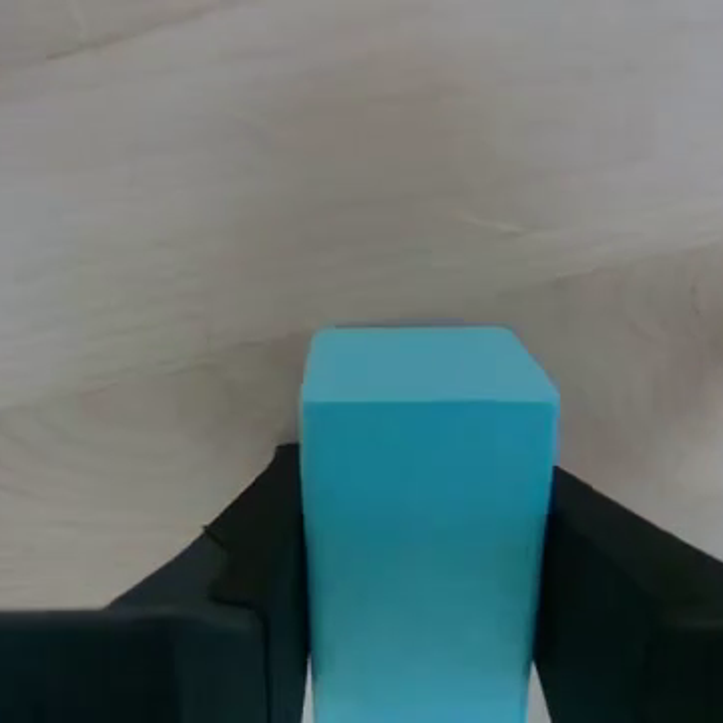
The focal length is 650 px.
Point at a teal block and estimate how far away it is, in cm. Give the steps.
Position in the image: (426, 400)
Edge pixels: (306, 525), (545, 525)
Size in the image = 545 − 306 = 239 px
Real size ≈ 2.9 cm
Depth = focal length × real size ÷ size in the image = 650 × 2.9 ÷ 239 = 7.9 cm
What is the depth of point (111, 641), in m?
0.036
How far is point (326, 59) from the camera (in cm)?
9.1
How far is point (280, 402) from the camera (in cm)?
11.3
